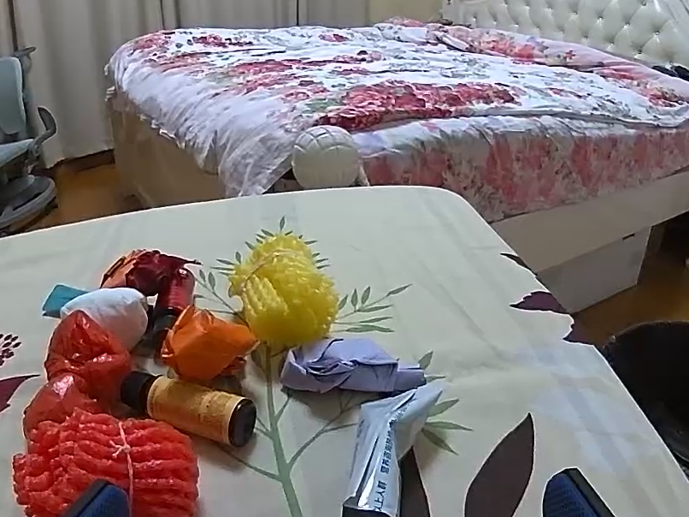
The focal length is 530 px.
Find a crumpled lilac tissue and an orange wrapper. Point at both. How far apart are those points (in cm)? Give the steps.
Crumpled lilac tissue: at (349, 369), depth ≈ 26.5 cm
Orange wrapper: at (208, 343), depth ≈ 24.7 cm
Gap across the image ≈ 6.9 cm
Depth gap = 26.5 − 24.7 = 1.8 cm
Distance = √(gap across the image² + depth gap²) = √(6.9² + 1.8²) = 7.1 cm
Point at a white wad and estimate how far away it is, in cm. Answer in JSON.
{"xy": [109, 313], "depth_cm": 28.4}
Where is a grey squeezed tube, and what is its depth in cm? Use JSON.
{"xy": [383, 472], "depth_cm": 19.7}
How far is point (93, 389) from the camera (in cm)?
25.1
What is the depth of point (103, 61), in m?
2.406
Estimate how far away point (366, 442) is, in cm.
21.4
